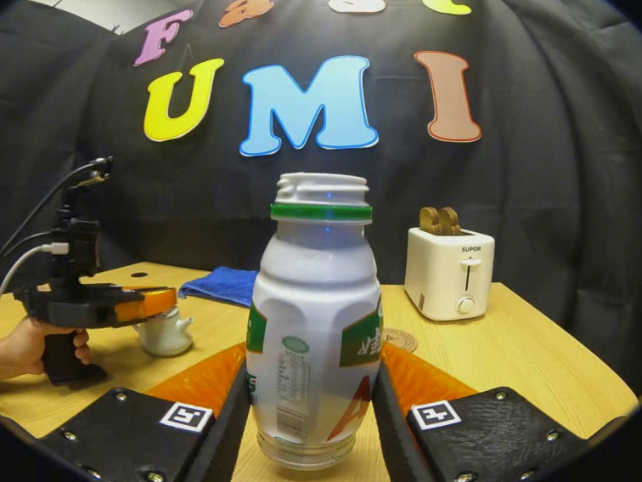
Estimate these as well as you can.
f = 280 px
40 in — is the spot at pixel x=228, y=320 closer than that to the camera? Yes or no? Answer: yes
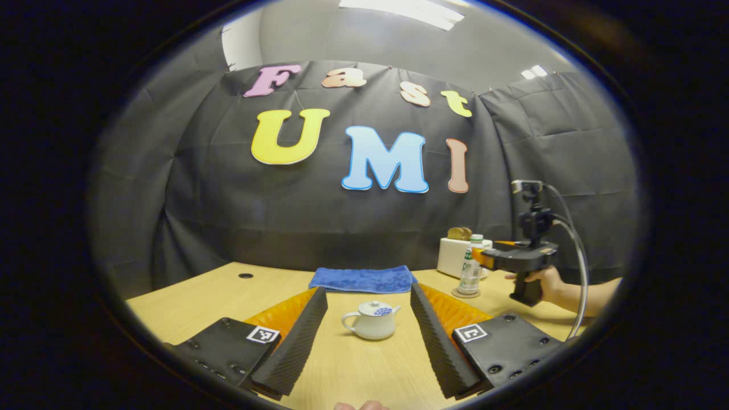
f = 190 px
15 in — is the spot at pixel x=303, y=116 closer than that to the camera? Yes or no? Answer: no
